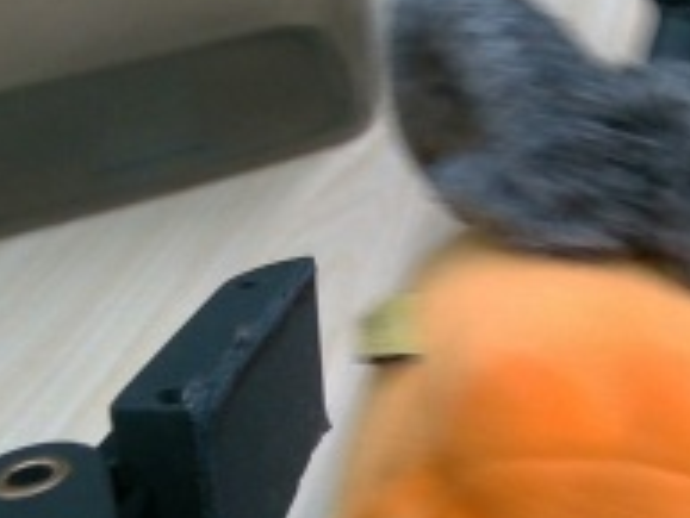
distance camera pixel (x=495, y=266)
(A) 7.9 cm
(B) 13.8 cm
B
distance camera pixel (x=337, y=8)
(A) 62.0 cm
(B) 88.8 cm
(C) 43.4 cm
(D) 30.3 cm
D
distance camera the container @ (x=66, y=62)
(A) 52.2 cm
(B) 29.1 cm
B
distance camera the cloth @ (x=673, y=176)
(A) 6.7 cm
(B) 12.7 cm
B
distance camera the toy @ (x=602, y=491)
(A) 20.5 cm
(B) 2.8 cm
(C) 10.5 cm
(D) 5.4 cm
C
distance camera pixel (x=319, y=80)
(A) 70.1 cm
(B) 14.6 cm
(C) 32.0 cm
C
